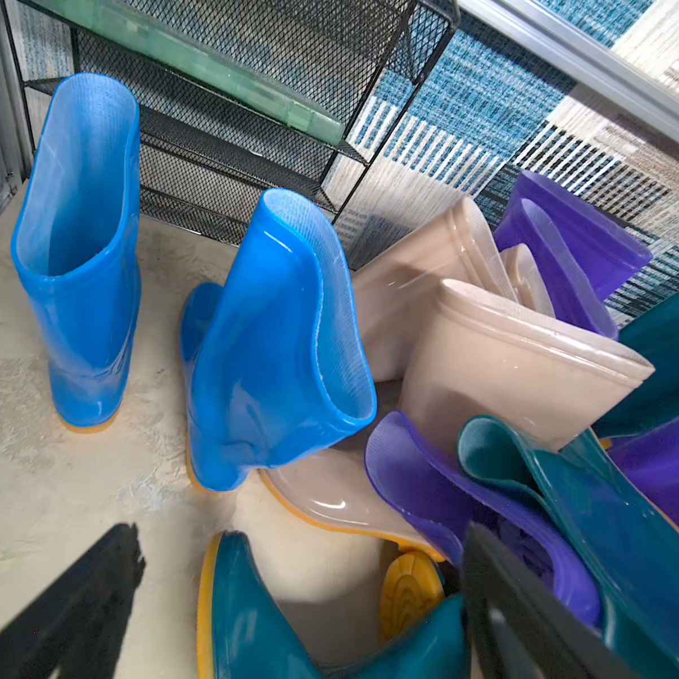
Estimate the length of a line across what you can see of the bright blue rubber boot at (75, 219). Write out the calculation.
True span ≈ 27.1 cm
Opposite edges: (74, 75), (77, 428)
Span in pixels = √((77 − 74)² + (428 − 75)²) = 353 px
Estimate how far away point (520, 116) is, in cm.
47.5
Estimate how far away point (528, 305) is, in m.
0.37
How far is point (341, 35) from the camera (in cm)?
39.9
